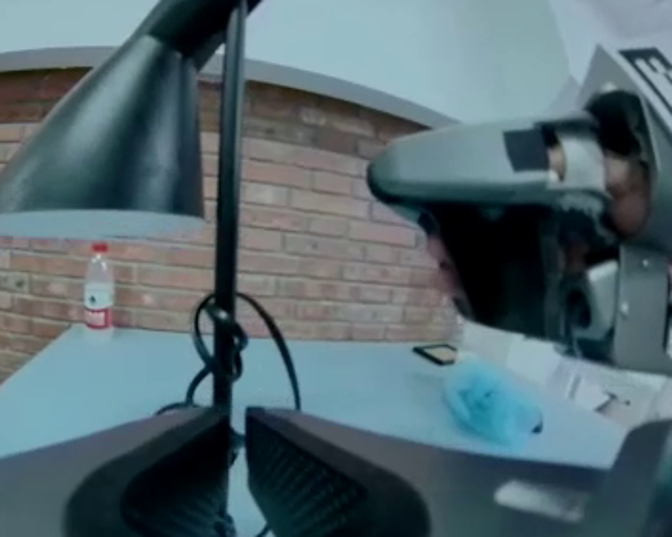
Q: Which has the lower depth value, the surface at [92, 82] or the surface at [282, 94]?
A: The surface at [92, 82]
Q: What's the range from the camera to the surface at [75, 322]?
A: 53.1 cm
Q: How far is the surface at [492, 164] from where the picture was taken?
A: 10.9 cm
